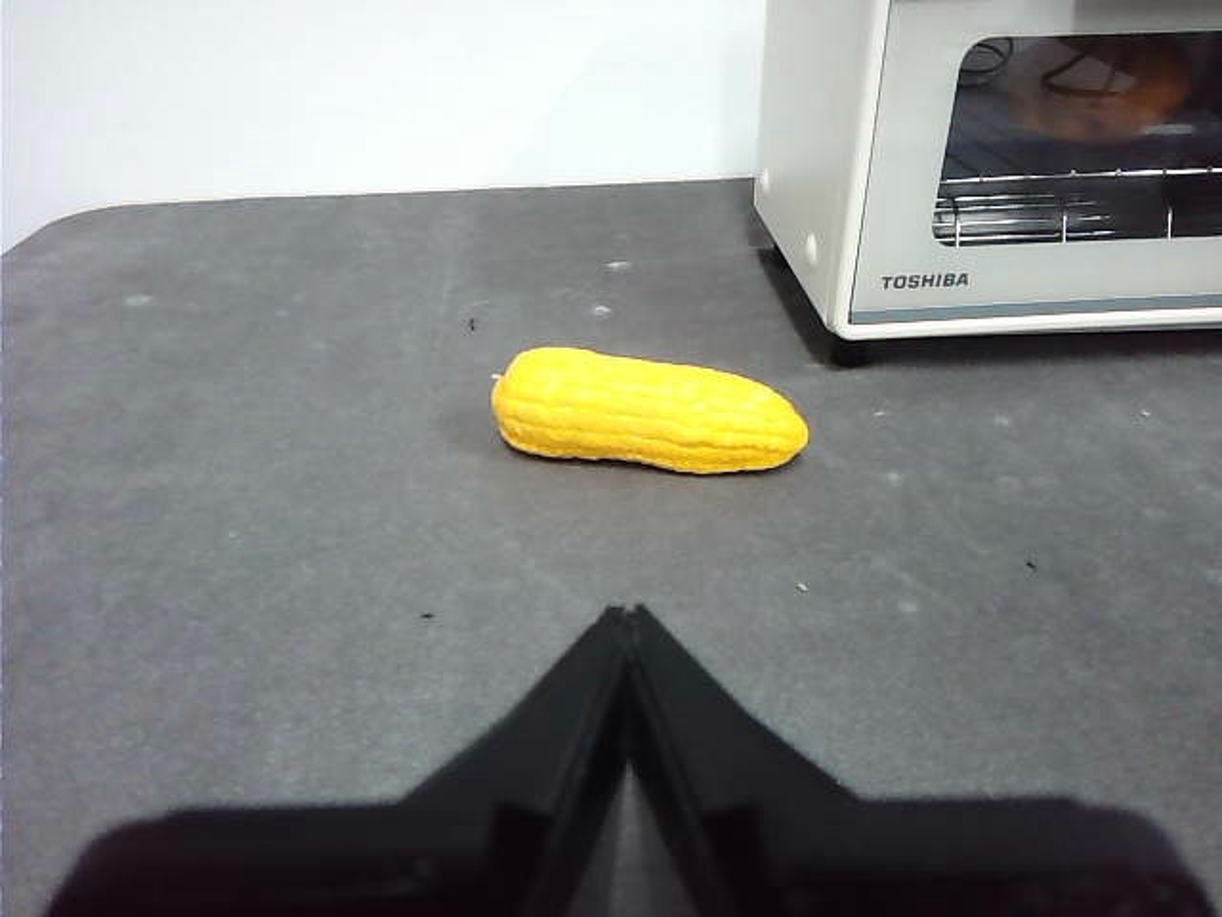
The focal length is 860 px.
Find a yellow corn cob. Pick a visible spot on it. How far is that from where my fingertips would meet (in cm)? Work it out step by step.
Where the fingertips would meet: pixel (632, 668), depth: about 12.3 cm
Yellow corn cob: pixel (566, 402), depth: about 35.9 cm
Forward = object depth - fingertip depth = 35.9 - 12.3 = 23.6 cm
Right of the fingertips: about -2.6 cm
Down from the fingertips: about -5.4 cm
Straight-line distance = sqrt(forward^2 + right^2 + down^2) = sqrt(23.6^2 + (-2.6)^2 + (-5.4)^2) = 24.3 cm
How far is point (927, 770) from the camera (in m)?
0.245
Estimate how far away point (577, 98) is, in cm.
70.3
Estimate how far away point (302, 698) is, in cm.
27.2
